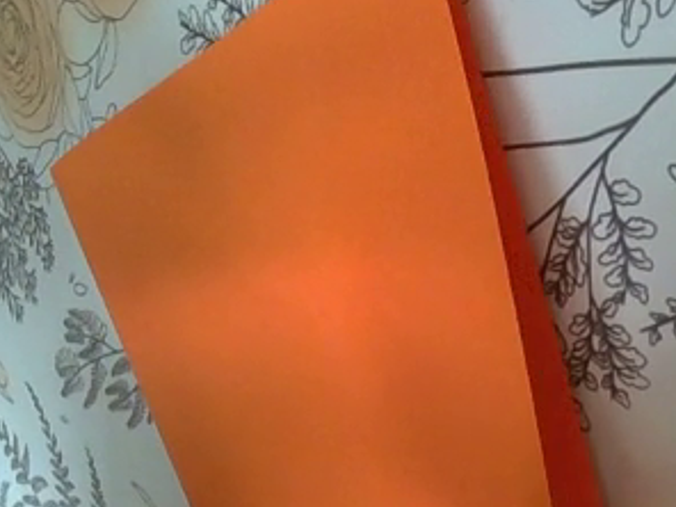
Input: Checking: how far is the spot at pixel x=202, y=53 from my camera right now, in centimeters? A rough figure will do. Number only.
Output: 14
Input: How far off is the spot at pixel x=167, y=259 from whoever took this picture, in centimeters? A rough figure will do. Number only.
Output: 16
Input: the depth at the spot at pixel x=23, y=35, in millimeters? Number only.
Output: 184
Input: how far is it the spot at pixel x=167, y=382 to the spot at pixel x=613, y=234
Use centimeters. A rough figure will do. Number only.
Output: 10
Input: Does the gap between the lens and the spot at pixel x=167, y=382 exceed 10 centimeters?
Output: Yes.
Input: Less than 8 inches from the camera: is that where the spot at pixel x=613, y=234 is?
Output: Yes.
